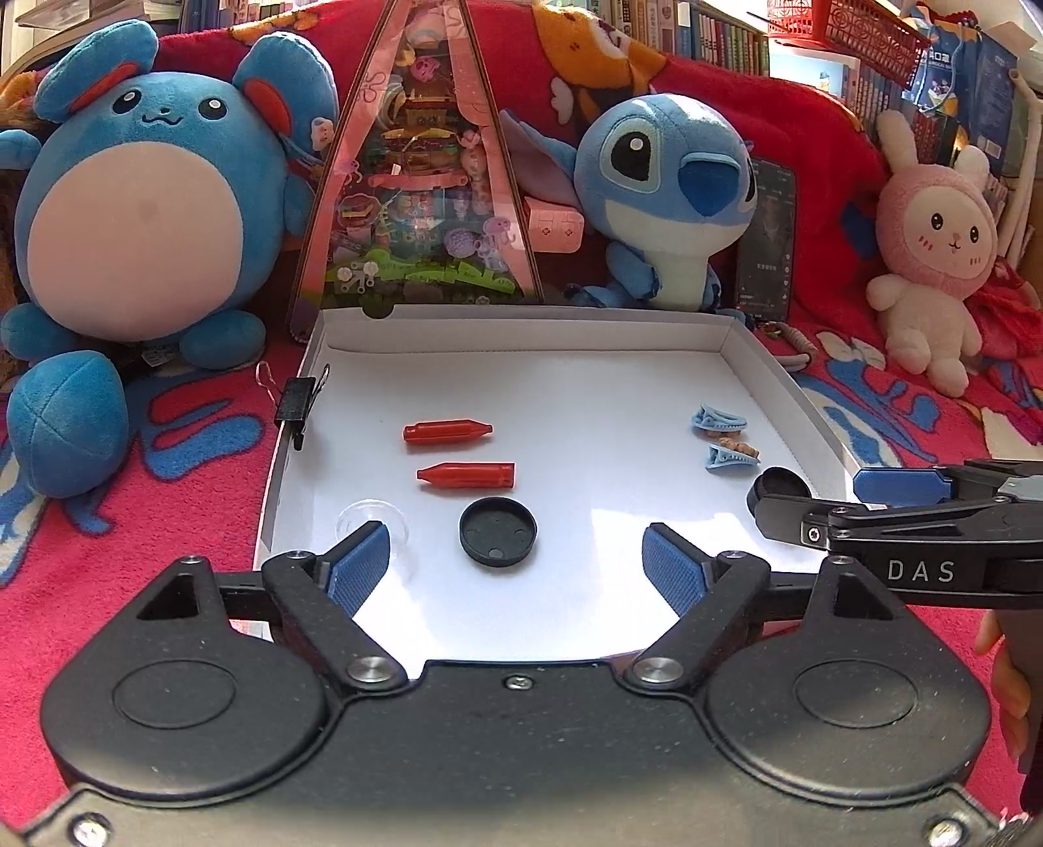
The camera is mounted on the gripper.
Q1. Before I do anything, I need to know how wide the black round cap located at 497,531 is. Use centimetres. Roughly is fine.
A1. 3

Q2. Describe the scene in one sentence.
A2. A black gripper with blue pads faces a white tray of small items on a red patterned blanket, with plush toys and bookshelves behind it and a second gripper reaching in from the right.

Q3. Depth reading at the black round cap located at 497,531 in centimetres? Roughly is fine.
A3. 21

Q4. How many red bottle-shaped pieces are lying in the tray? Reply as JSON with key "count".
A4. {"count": 2}

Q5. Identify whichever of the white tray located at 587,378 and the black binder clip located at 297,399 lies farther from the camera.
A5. white tray

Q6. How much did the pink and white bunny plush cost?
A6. Can't tell from the photo.

